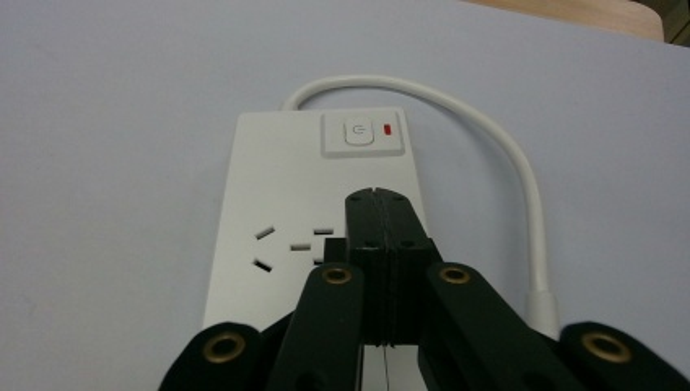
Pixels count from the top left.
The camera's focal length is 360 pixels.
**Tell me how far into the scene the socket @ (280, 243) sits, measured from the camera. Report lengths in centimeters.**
14.1

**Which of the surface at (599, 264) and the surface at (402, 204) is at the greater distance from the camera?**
surface at (599, 264)

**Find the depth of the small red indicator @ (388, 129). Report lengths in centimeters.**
17.2

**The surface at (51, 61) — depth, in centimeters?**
24.8

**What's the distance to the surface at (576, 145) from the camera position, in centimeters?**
20.2

